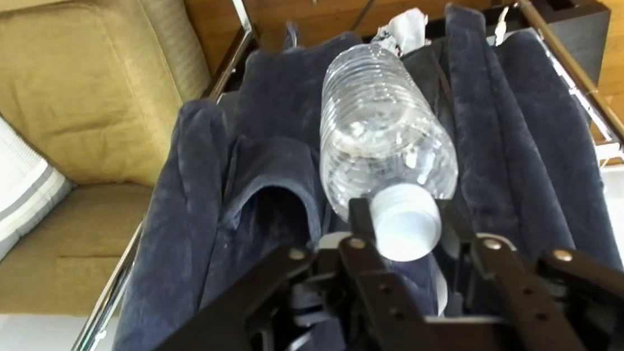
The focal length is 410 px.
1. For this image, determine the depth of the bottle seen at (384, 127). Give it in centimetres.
17.9 cm
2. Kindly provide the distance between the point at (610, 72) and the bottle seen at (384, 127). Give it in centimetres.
151.7 cm
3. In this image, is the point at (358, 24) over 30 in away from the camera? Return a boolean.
true
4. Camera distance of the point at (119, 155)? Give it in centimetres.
114.4 cm
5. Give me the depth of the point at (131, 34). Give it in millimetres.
957 mm
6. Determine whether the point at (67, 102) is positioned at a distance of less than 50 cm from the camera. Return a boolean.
false
